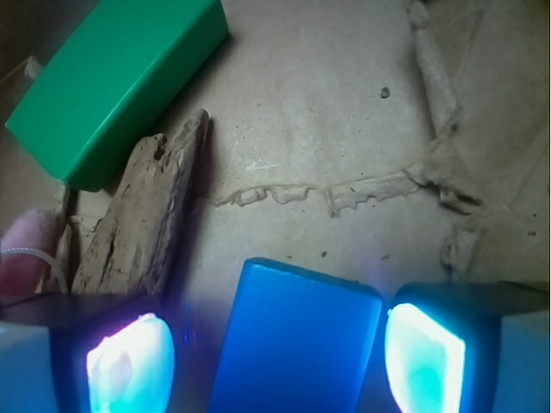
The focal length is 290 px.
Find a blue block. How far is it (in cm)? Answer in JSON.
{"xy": [303, 324], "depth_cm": 5.6}
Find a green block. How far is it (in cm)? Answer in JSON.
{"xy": [126, 60], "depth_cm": 6.8}
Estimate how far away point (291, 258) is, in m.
0.072
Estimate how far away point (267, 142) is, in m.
0.075
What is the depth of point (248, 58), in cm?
7.8
